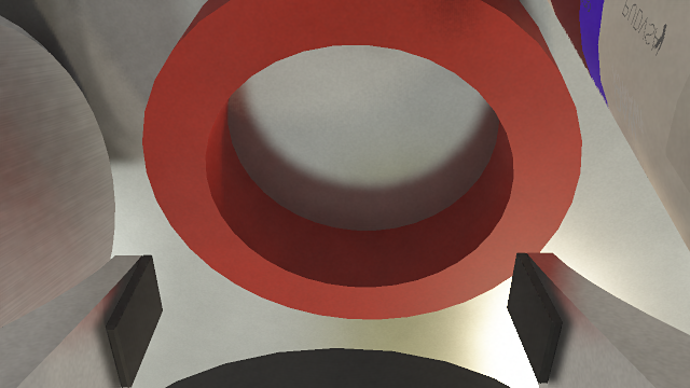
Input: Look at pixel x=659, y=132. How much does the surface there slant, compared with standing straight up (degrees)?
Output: 0 deg
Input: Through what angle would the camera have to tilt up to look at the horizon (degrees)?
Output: 50 deg
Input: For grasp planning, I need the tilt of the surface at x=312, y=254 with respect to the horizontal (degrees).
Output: 90 deg
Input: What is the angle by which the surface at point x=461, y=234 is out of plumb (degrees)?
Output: 0 deg
